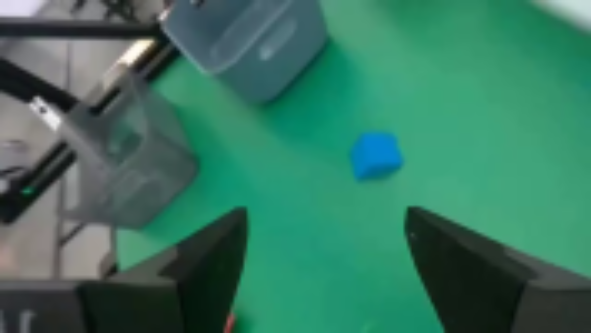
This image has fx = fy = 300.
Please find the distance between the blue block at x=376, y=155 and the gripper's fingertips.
Looks like 13.7 centimeters.
